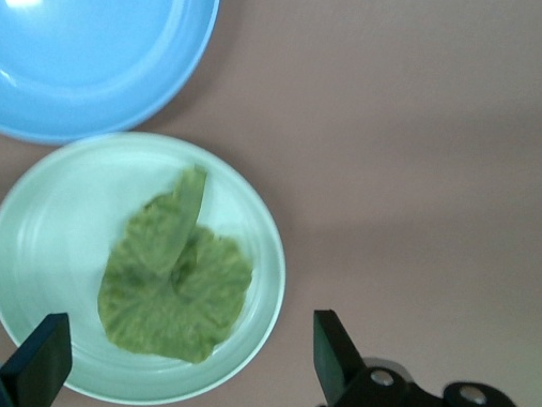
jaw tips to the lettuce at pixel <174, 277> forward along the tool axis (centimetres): 12.5
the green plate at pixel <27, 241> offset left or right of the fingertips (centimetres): 12.5 to the left
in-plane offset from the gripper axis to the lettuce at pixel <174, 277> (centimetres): 2.0 to the left; 3.3 down
